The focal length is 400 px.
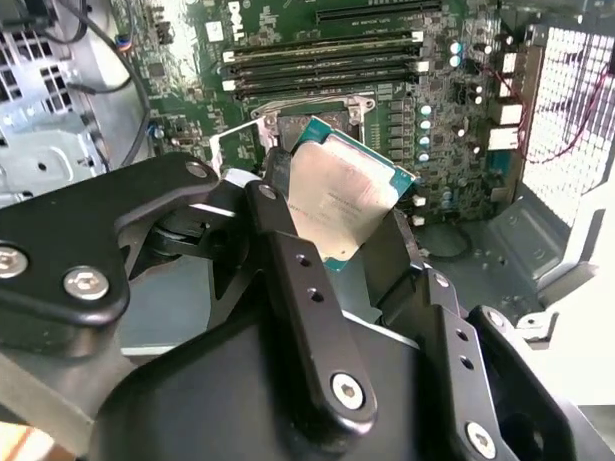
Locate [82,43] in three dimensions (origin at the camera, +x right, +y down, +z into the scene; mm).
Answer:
(-185, -154, 320)

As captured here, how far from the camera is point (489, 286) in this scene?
0.297 meters

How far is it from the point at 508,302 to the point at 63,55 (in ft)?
1.312

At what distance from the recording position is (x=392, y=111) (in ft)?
1.069

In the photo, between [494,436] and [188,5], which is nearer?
[494,436]

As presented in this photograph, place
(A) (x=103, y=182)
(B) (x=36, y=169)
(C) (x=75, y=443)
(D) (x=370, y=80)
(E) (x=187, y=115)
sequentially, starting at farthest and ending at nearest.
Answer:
(E) (x=187, y=115)
(D) (x=370, y=80)
(B) (x=36, y=169)
(A) (x=103, y=182)
(C) (x=75, y=443)

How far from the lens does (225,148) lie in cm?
34.9

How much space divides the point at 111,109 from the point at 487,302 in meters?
0.347

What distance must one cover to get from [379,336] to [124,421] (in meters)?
0.055

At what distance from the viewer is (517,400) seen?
96 mm

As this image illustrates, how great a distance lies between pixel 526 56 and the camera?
0.287 meters

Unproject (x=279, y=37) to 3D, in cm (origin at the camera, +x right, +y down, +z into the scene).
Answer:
(-2.1, -14.8, 30.1)

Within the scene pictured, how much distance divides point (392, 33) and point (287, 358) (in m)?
0.292

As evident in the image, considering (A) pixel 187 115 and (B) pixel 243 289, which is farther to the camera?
(A) pixel 187 115

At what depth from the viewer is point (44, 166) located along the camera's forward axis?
27.4 centimetres

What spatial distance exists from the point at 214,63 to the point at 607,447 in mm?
320

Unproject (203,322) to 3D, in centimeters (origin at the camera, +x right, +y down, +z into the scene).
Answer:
(-7.8, 6.9, 29.7)

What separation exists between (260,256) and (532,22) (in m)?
0.290

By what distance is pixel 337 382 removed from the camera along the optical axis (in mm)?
62

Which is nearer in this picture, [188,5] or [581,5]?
[581,5]

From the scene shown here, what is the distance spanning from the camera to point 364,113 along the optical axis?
32.8 centimetres

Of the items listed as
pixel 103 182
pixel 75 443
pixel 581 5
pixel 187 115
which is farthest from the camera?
pixel 187 115

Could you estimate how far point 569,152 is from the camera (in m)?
0.246
